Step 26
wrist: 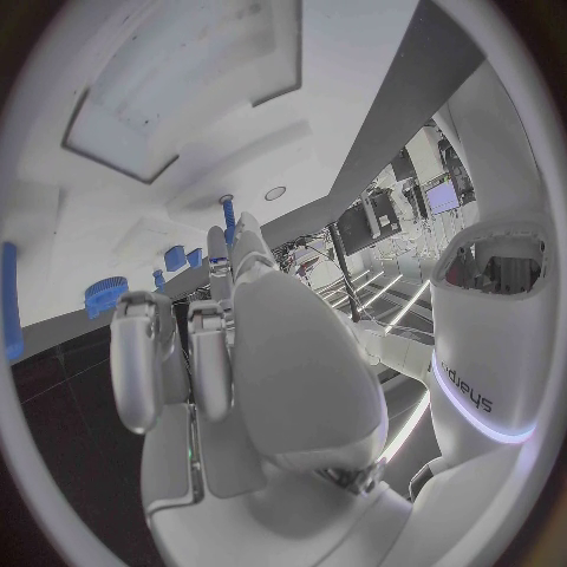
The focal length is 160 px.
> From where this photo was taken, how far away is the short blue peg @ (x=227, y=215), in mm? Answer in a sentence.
Seen from the camera, the short blue peg @ (x=227, y=215) lies at a depth of 115 mm.
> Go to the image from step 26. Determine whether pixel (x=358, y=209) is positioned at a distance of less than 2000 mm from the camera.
yep
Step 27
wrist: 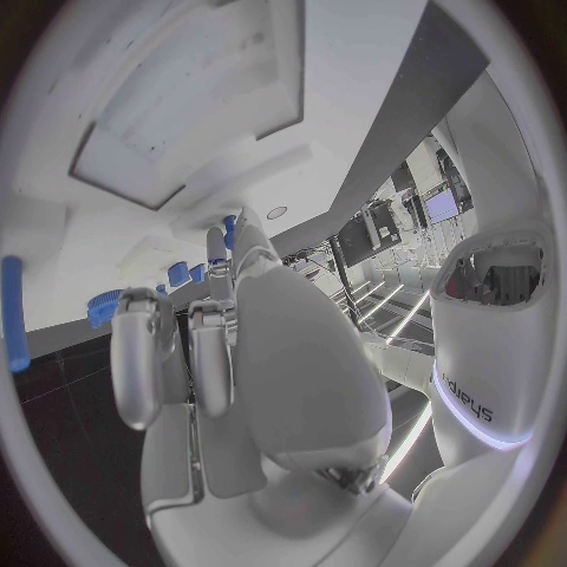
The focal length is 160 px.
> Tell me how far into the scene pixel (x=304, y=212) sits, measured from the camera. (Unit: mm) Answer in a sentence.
The camera sees pixel (x=304, y=212) at a depth of 200 mm.
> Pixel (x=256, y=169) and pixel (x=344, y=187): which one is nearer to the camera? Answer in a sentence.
Measured from the camera, the closer of pixel (x=256, y=169) and pixel (x=344, y=187) is pixel (x=256, y=169).
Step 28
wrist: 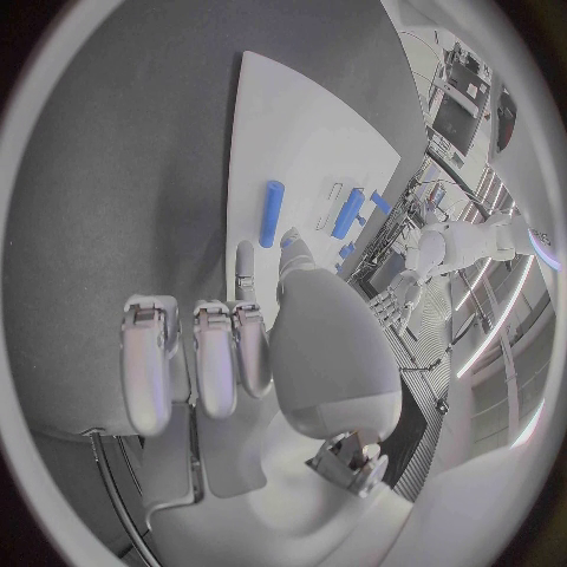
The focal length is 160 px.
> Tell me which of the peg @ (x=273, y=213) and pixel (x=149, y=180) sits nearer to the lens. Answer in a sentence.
Of the peg @ (x=273, y=213) and pixel (x=149, y=180), the shallower in depth is pixel (x=149, y=180).
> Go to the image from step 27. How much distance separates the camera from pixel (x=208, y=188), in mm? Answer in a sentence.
From where the picture was taken, pixel (x=208, y=188) is about 82 mm away.
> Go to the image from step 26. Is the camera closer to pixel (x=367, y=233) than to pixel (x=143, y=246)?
nope
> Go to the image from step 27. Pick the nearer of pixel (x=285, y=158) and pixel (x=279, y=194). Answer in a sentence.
Looking at pixel (x=285, y=158) and pixel (x=279, y=194), what sits nearer the lens is pixel (x=285, y=158).
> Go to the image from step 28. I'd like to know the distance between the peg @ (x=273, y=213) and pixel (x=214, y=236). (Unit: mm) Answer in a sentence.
The direct distance between the peg @ (x=273, y=213) and pixel (x=214, y=236) works out to 51 mm.
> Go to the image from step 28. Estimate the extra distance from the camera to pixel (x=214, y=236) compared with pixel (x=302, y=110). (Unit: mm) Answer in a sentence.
The depth gap between pixel (x=302, y=110) and the farther pixel (x=214, y=236) is 34 mm.
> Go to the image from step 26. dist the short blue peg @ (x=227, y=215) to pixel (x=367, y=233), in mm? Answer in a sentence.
distance from the short blue peg @ (x=227, y=215) to pixel (x=367, y=233) is roughly 1357 mm
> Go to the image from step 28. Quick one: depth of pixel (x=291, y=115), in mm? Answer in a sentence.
The range from the camera to pixel (x=291, y=115) is 89 mm.
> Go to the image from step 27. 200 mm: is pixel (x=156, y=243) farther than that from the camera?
nope
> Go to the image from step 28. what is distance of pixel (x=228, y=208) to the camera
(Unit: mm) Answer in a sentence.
The z-distance from the camera to pixel (x=228, y=208) is 111 mm.
